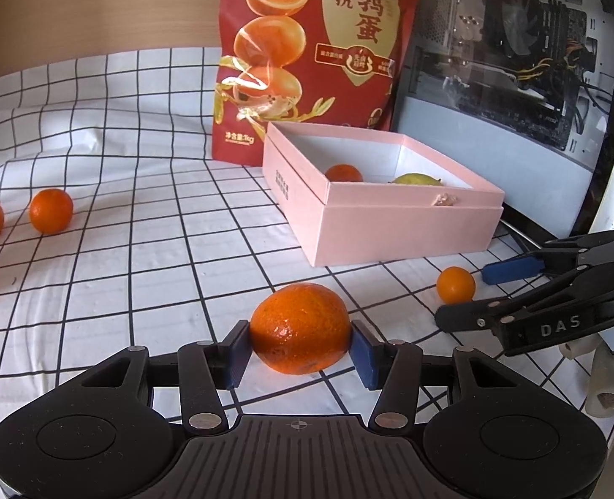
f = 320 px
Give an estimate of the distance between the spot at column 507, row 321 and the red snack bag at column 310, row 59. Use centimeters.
about 35.4 cm
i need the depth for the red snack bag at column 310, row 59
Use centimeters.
about 34.0 cm
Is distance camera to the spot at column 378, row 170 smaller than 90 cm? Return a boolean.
true
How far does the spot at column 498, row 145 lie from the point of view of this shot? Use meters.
about 0.312 m
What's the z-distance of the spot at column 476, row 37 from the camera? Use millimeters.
about 301 mm
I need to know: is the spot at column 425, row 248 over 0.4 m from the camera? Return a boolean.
false
